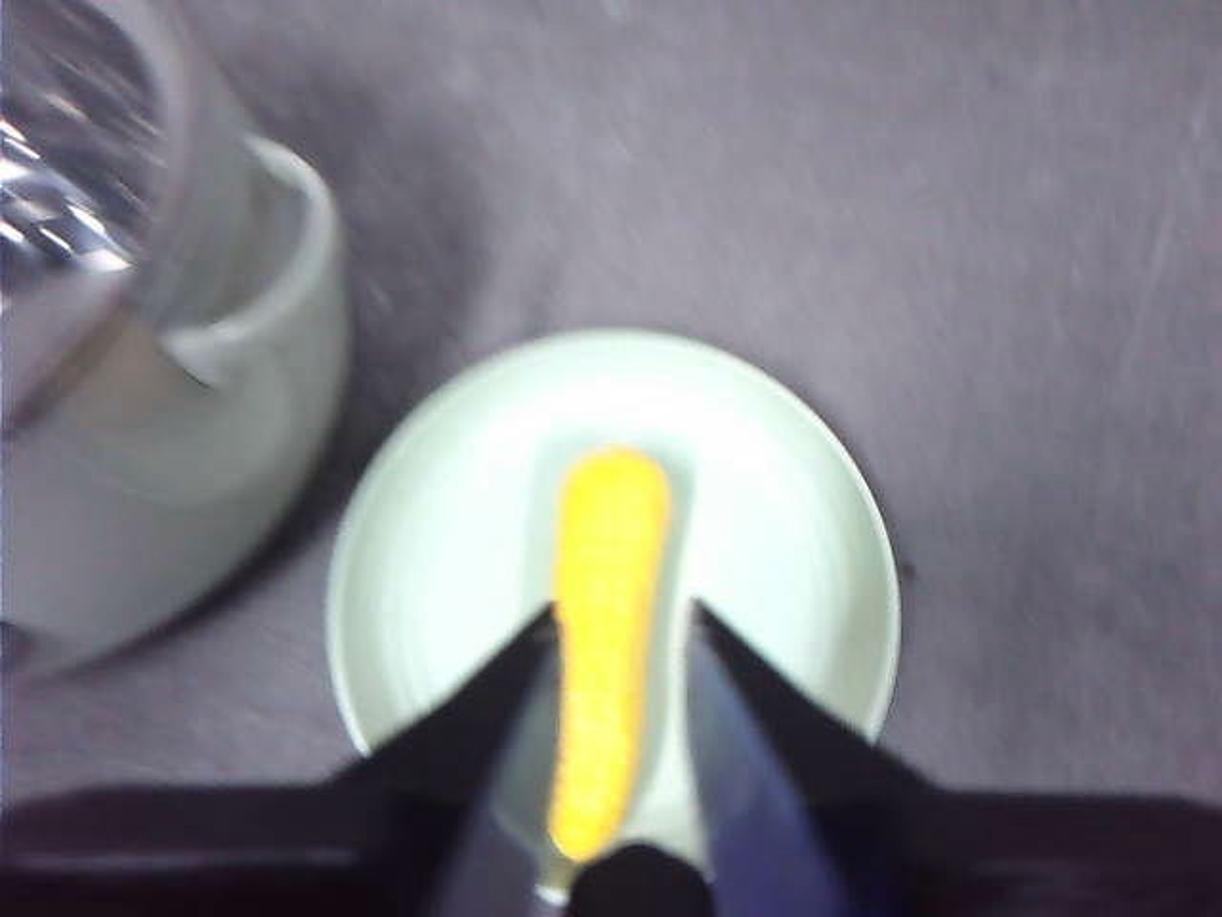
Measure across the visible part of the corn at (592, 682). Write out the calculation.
Actual size ≈ 13.6 cm
Endpoints: (571, 858), (622, 450)
Size in pixels = √((622 − 571)² + (858 − 450)²) = 411 px
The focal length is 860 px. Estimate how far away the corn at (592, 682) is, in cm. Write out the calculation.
Distance = focal length × actual size ÷ size in pixels = 860 × 13.6 ÷ 411 = 28.5 cm
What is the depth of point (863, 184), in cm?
39.8
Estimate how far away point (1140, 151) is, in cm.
39.5
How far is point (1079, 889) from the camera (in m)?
0.053
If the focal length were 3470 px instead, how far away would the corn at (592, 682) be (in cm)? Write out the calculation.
Distance = focal length × actual size ÷ size in pixels = 3470 × 13.6 ÷ 411 = 114.8 cm
